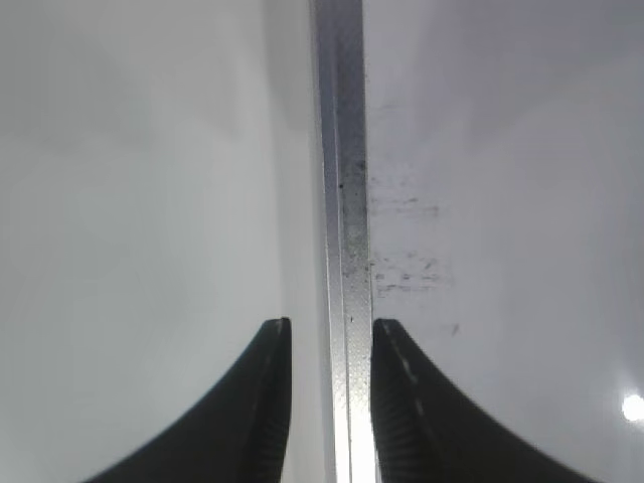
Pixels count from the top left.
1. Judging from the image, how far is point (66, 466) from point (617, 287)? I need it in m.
Estimated: 0.232 m.
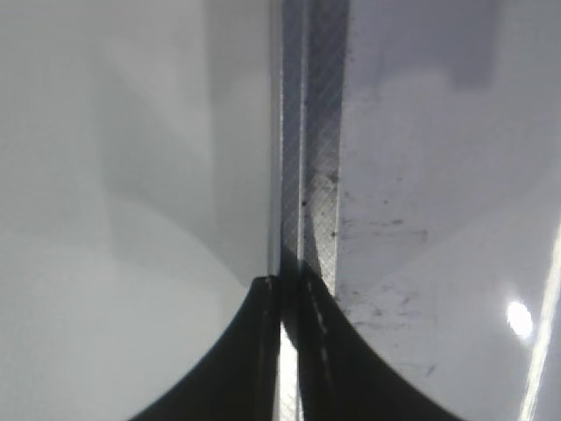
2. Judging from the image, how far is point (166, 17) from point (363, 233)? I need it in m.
Estimated: 0.075 m.
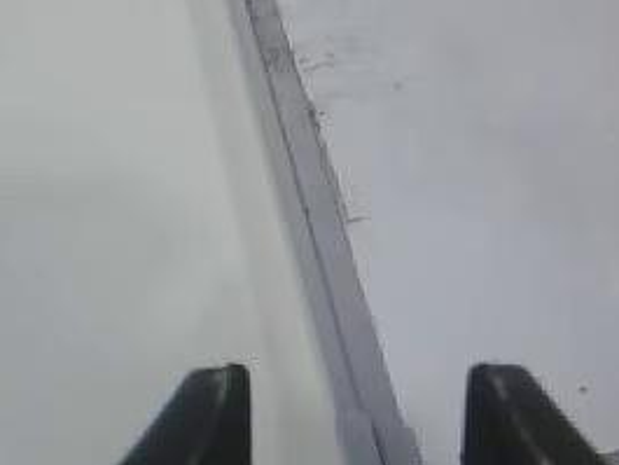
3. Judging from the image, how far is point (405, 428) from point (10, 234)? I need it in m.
Estimated: 0.153 m.
